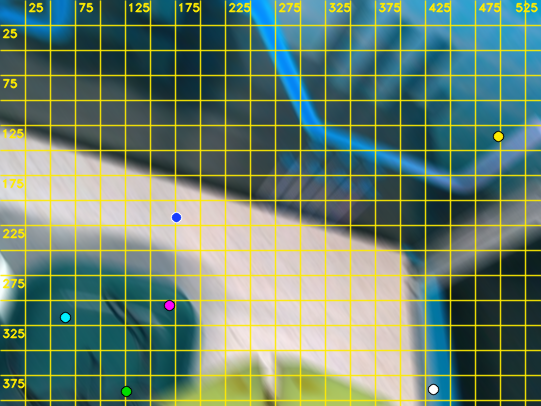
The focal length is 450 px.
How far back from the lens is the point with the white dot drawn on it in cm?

In camera coordinates, the point with the white dot drawn on it has a depth of 56.2 cm.

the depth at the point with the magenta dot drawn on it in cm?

Measured from the camera, the point with the magenta dot drawn on it is 43.5 cm away.

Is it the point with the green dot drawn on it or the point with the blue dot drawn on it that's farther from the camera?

Of the two, the point with the green dot drawn on it and the point with the blue dot drawn on it, the farther is the point with the blue dot drawn on it.

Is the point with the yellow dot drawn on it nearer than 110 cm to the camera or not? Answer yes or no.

Yes.

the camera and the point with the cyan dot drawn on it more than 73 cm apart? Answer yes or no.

No.

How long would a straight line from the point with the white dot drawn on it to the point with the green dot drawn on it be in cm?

As the crow flies, the point with the white dot drawn on it to the point with the green dot drawn on it is 38.5 cm.

